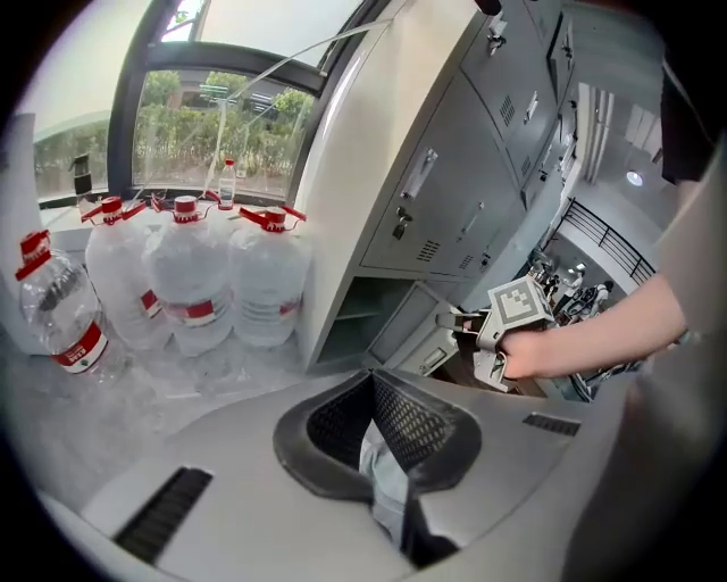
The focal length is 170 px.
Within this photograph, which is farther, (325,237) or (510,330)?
(325,237)

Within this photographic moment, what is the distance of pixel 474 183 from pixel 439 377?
2.918 feet

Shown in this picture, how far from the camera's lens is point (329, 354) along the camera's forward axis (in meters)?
0.66

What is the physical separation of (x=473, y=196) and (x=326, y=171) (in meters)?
0.44

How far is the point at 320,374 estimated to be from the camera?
654mm

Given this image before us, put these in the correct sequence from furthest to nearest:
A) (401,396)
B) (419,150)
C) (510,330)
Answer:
(419,150) > (510,330) > (401,396)

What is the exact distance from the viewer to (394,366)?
2.245 ft

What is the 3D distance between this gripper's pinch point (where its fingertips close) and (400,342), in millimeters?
568

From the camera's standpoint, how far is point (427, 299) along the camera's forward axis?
54.1 centimetres

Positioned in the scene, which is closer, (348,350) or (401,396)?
(401,396)

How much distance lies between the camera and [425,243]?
43.4 cm

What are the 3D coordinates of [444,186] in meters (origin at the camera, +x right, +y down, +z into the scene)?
(0.174, -0.228, 0.328)

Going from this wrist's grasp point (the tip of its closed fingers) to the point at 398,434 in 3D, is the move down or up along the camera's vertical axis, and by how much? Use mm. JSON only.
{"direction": "down", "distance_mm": 29}

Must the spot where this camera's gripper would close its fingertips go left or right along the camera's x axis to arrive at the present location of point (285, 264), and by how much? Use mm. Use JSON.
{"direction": "left", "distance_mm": 243}

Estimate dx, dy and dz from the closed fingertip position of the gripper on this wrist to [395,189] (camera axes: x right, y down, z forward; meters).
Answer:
(0.046, -0.237, 0.176)

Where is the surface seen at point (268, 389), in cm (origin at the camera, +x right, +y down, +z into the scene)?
(-35.2, 36.1, 51.8)

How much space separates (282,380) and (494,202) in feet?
3.23

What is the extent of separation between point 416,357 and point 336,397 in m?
0.63

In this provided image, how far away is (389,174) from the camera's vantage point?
0.26m

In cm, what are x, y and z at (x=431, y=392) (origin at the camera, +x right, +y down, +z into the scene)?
(3.2, 5.2, 7.5)

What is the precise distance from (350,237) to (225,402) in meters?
0.65

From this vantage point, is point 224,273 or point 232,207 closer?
point 224,273

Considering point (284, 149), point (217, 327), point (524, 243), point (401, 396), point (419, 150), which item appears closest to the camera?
point (401, 396)

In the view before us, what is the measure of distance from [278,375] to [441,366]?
768 mm

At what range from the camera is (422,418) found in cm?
6.5

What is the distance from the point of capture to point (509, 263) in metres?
0.80

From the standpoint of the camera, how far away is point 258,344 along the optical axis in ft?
1.98
